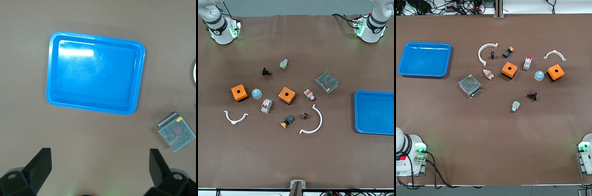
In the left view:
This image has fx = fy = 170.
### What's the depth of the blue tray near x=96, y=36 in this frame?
59.9 centimetres.

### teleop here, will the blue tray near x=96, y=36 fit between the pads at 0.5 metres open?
Yes.

